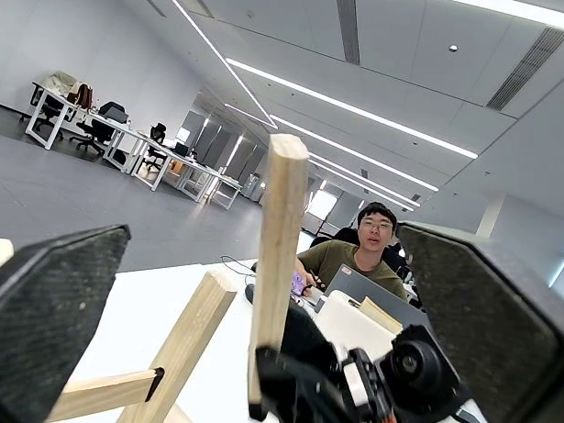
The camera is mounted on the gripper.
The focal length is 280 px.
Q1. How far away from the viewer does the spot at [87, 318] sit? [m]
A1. The depth is 0.072 m.

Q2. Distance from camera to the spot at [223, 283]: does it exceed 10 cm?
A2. yep

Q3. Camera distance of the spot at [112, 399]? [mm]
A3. Estimated at 189 mm.

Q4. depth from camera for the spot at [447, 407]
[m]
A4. About 0.194 m.

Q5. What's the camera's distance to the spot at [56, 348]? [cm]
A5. Around 6.1 cm.

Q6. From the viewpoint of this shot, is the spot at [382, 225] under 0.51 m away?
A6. nope

